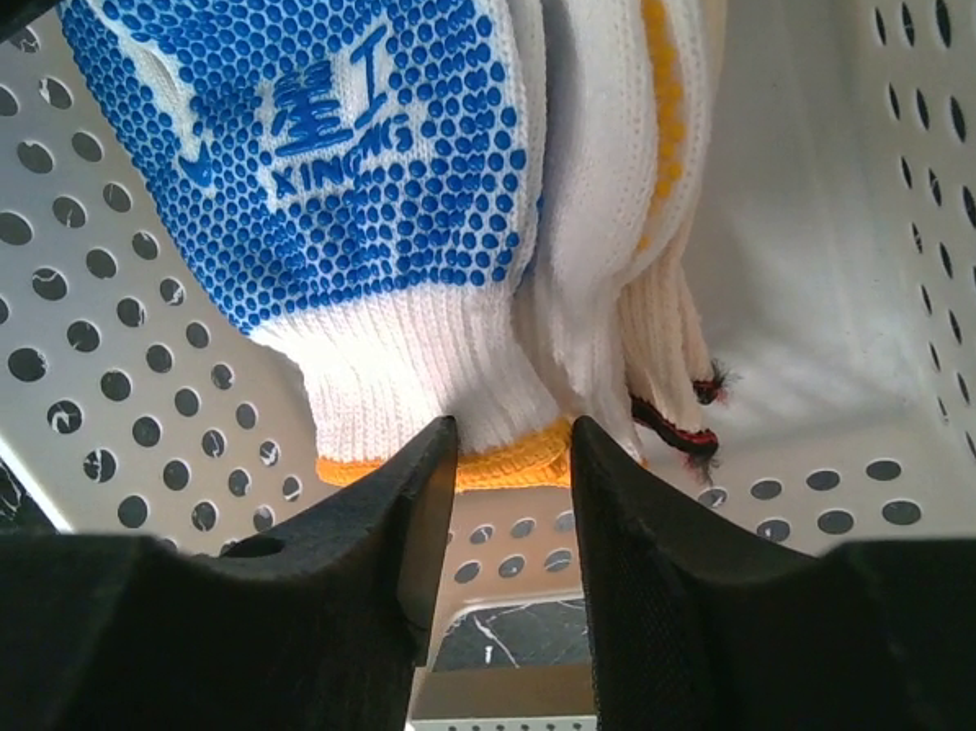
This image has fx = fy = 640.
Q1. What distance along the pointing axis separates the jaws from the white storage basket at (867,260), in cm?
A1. 3.6 cm.

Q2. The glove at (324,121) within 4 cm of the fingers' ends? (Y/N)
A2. N.

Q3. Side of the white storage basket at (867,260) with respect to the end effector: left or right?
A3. Right.

